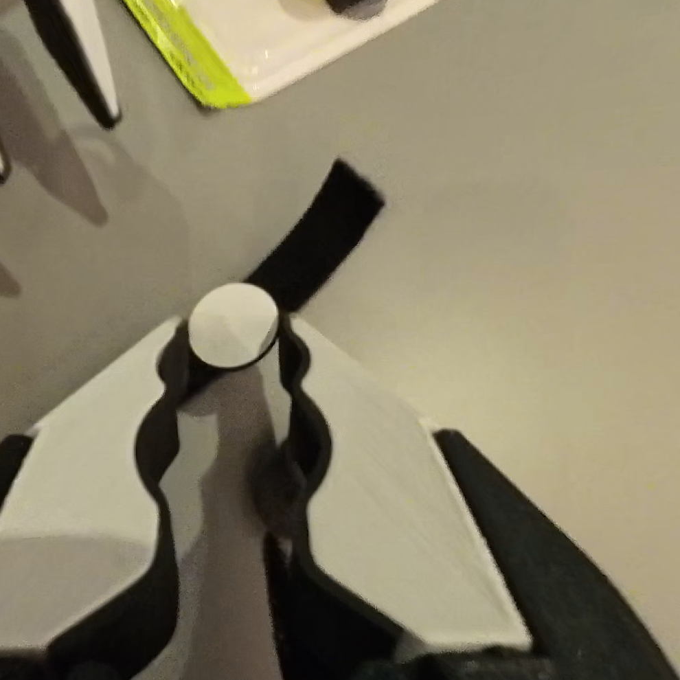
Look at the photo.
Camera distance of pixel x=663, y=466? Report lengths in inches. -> Pixel x=663, y=466 appears at a camera distance of 7.5in.
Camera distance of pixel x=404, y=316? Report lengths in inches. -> Pixel x=404, y=316 appears at a camera distance of 7.7in.
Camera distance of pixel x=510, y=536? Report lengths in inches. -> Pixel x=510, y=536 appears at a camera distance of 3.1in.
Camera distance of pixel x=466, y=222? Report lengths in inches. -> Pixel x=466, y=222 appears at a camera distance of 8.3in.
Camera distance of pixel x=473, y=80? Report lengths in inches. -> Pixel x=473, y=80 appears at a camera distance of 9.1in.
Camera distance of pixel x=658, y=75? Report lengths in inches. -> Pixel x=658, y=75 appears at a camera distance of 9.4in.
